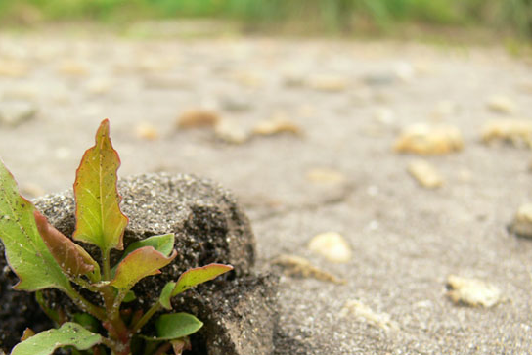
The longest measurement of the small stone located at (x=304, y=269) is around 2 cm.
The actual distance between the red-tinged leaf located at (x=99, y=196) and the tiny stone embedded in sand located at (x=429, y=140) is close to 18 cm.
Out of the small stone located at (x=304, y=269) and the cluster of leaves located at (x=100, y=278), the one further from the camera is the small stone.
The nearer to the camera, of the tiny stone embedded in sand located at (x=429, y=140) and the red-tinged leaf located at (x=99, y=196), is the red-tinged leaf.
